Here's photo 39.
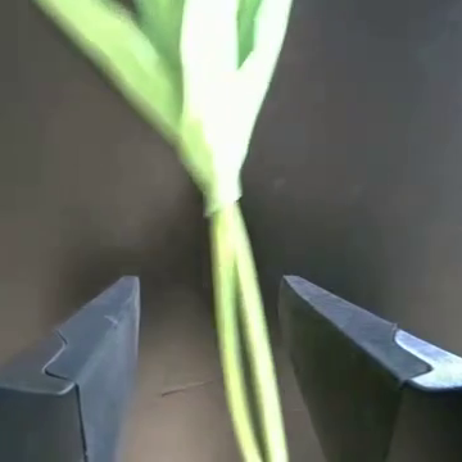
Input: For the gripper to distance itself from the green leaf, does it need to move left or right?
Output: right
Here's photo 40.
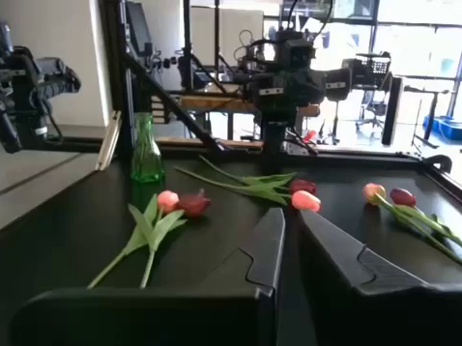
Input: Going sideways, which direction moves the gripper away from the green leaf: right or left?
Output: right
